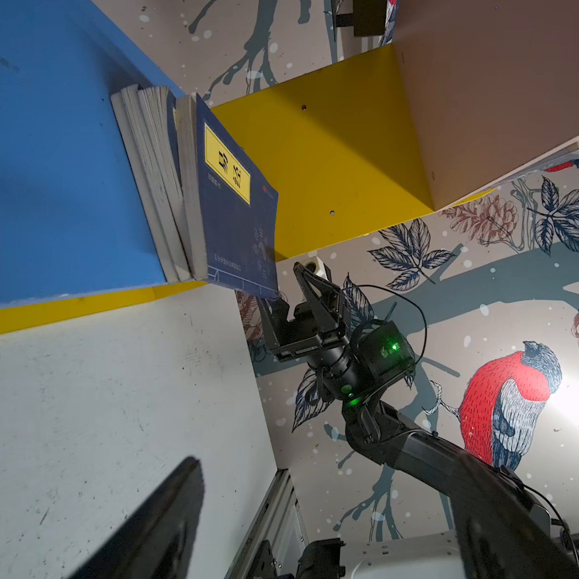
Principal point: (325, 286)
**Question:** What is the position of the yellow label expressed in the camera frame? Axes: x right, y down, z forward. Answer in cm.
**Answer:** (-8.8, -9.6, 27.1)

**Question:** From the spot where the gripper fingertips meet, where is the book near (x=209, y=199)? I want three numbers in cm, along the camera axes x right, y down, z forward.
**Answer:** (-8.8, -11.0, 15.6)

